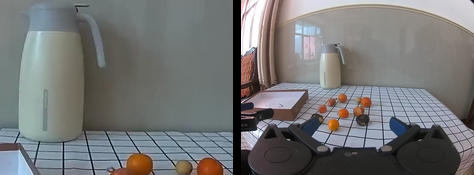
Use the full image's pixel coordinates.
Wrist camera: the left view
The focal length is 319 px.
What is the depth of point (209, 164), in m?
0.45
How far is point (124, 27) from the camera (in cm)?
69.6
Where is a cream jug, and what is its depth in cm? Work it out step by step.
Position in the image: (51, 76)
Edge pixels: (58, 142), (65, 4)
Size in the image = √((65 - 58)² + (142 - 4)²) = 138 px
Physical size ≈ 27.0 cm
Depth = focal length × physical size / size in the image = 319 × 27.0 / 138 = 62.4 cm
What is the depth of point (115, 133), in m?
0.71
